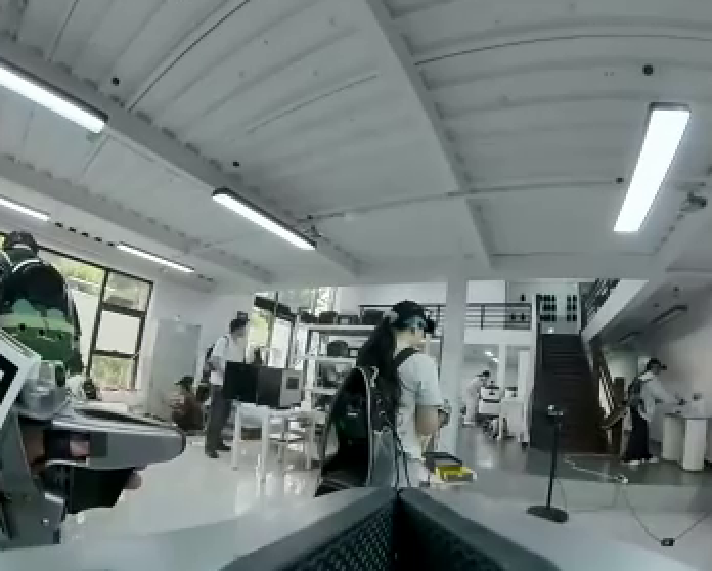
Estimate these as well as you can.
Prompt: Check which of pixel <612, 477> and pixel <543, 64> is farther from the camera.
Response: pixel <612, 477>

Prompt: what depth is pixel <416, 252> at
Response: 4.03 m

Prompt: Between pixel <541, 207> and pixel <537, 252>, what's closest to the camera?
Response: pixel <541, 207>

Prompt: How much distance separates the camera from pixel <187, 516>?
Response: 1.92 m

